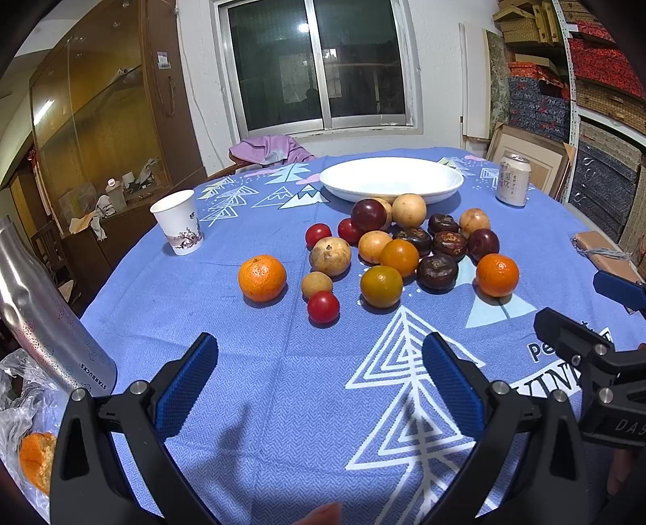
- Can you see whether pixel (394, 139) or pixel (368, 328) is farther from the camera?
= pixel (394, 139)
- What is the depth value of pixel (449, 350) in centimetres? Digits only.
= 9
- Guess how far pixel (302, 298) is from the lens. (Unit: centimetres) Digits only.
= 24
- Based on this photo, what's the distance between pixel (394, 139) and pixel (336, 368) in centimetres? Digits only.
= 150
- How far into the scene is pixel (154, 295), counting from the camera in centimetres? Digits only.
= 26
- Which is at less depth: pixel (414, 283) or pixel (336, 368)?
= pixel (336, 368)
